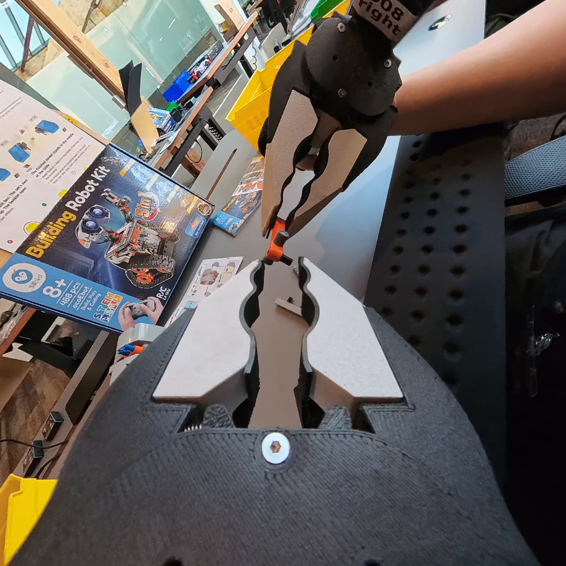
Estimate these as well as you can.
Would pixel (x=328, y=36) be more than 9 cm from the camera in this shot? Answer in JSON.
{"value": true}
